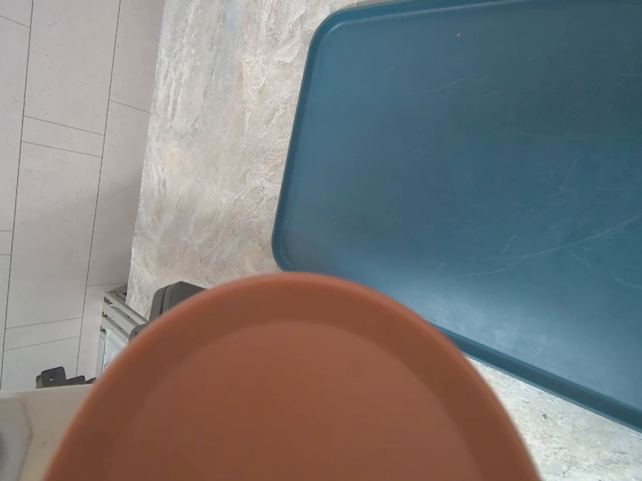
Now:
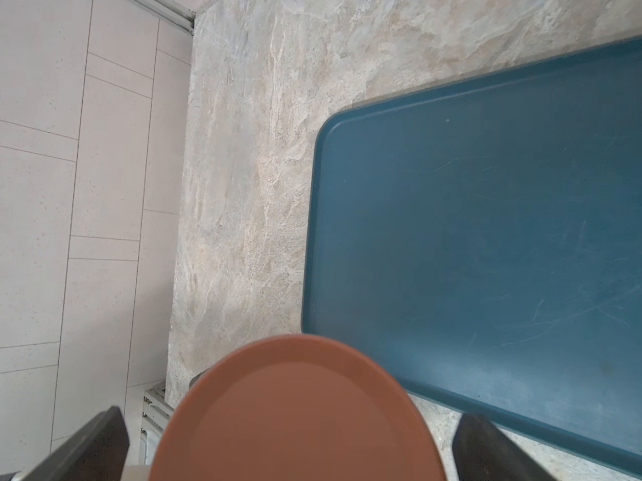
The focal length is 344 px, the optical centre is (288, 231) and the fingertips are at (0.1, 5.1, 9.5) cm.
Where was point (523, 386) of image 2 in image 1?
[478, 314]
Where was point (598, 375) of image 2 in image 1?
[550, 308]
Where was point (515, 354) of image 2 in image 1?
[477, 284]
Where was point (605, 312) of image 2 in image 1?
[572, 252]
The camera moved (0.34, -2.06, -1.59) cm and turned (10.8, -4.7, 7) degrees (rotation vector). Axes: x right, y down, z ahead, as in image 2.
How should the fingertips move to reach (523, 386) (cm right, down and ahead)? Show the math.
In image 1: (478, 314)
Lens distortion: small, but non-square pixels can throw off triangulation
Depth by eye ≈ 27.2 cm
Right of the camera ≈ 18.7 cm
Down from the camera ≈ 11.4 cm
From the fingertips = (right, down, depth) − fingertips = (18.7, 11.4, 27.2) − (0.1, 5.1, 9.5) = (18.6, 6.3, 17.7) cm
Would the fingertips close on that exact spot? no
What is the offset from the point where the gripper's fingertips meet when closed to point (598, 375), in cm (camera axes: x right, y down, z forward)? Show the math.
In image 1: (550, 308)
Lens distortion: small, but non-square pixels can throw off triangulation
Depth by eye ≈ 24.3 cm
Right of the camera ≈ 22.0 cm
Down from the camera ≈ 9.4 cm
From the fingertips = (right, down, depth) − fingertips = (22.0, 9.4, 24.3) − (0.1, 5.1, 9.5) = (21.9, 4.3, 14.8) cm
Would the fingertips close on that exact spot? no
